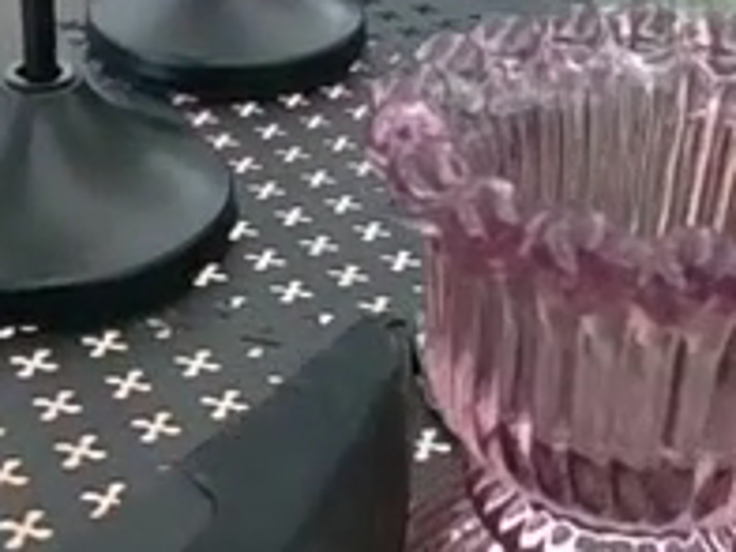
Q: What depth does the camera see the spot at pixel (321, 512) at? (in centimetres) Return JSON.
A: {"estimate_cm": 7}
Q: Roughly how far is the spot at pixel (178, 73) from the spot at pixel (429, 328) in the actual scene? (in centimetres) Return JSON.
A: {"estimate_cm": 20}
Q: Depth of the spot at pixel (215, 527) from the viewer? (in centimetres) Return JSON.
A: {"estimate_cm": 7}
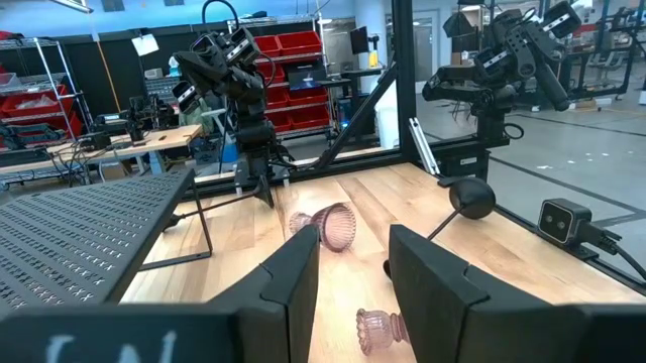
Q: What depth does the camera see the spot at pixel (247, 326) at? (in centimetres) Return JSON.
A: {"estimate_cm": 4}
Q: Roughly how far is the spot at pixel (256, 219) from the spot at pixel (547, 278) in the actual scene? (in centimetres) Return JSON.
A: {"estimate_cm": 44}
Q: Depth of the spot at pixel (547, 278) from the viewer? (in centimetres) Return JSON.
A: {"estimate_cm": 35}
